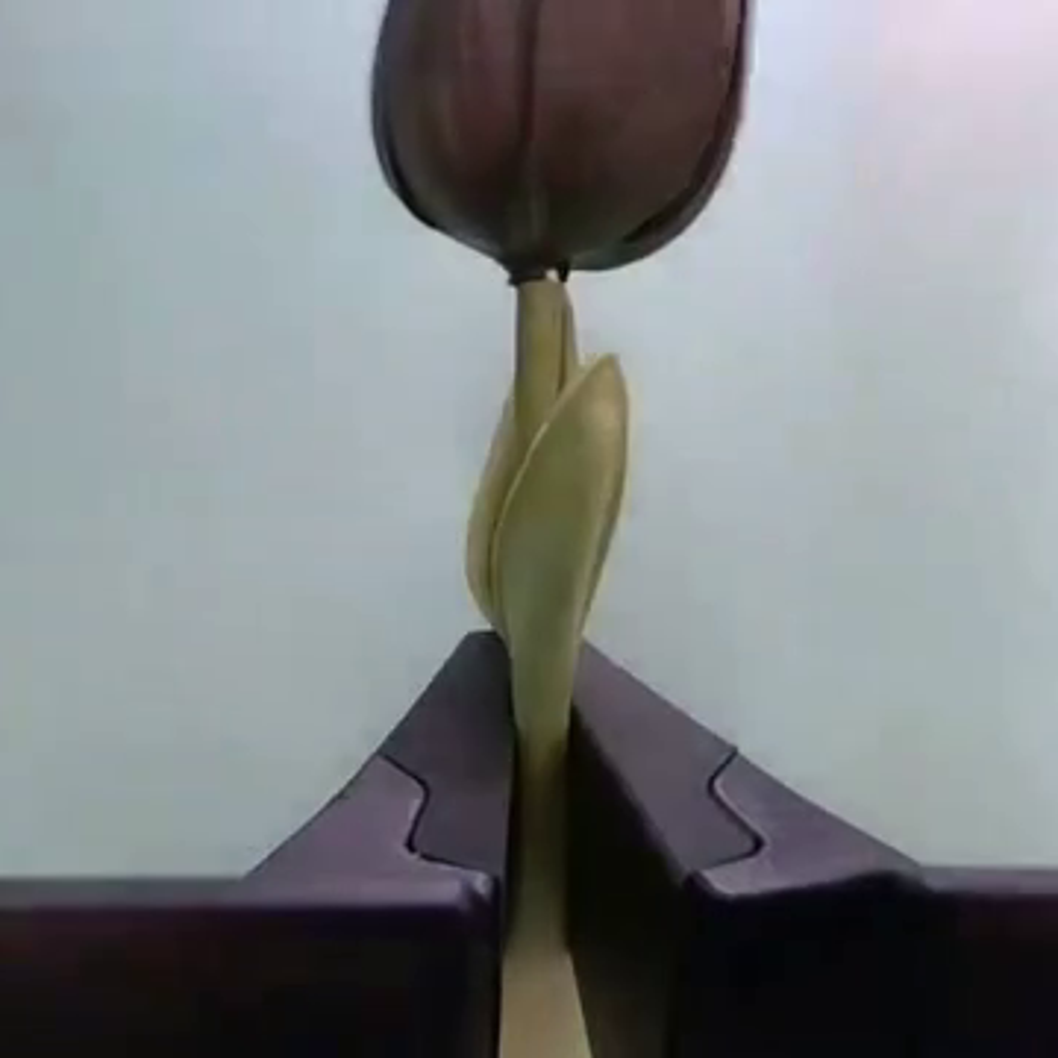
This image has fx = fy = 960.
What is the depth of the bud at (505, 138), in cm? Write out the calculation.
True size ≈ 3.1 cm
Opposite edges: (374, 138), (733, 138)
Apparent size = 733 − 374 = 359 px
Distance = focal length × true size / apparent size = 960 × 3.1 / 359 = 8.3 cm
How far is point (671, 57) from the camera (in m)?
0.078
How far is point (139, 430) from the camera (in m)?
0.193
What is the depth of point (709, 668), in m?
0.189
